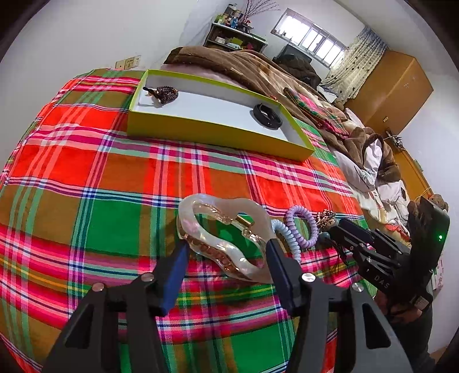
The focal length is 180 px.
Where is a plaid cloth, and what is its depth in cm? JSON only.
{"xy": [89, 198], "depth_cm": 11.4}
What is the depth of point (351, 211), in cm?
27.6
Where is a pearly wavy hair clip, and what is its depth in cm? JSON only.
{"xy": [222, 251], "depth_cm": 11.5}
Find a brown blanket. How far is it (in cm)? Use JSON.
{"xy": [231, 66], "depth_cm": 43.1}
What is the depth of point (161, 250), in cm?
12.2
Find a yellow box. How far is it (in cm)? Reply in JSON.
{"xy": [206, 101], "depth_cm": 26.9}
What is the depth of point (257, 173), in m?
0.212
